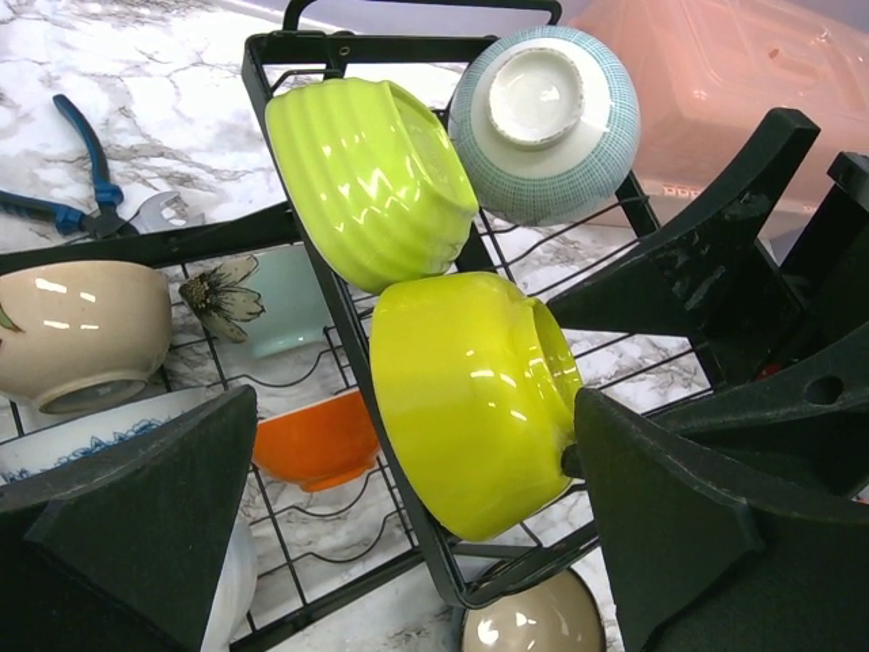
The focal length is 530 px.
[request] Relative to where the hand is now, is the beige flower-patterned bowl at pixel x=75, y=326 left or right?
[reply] Easy: left.
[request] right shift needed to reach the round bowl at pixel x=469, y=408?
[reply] yes
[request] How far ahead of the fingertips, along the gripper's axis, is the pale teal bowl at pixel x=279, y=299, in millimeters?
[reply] 162 mm or so.
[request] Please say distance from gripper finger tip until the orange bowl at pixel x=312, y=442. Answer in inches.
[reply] roughly 8 in
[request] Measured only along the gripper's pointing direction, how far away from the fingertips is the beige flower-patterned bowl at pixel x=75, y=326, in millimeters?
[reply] 108 mm.
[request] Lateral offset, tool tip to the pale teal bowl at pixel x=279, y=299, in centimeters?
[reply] I'd say 10 cm left.
